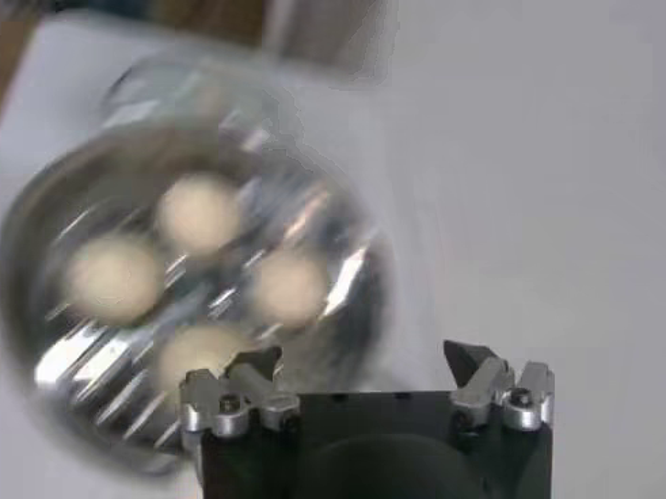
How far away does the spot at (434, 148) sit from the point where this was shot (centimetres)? 69.0
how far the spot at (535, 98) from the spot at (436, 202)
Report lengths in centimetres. 24.0
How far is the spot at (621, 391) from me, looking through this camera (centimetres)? 34.6
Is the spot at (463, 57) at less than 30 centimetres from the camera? No.
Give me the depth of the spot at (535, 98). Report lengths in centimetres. 46.1
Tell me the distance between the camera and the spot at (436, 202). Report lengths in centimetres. 67.8
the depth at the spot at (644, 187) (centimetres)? 33.2
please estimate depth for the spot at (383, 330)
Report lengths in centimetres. 37.2
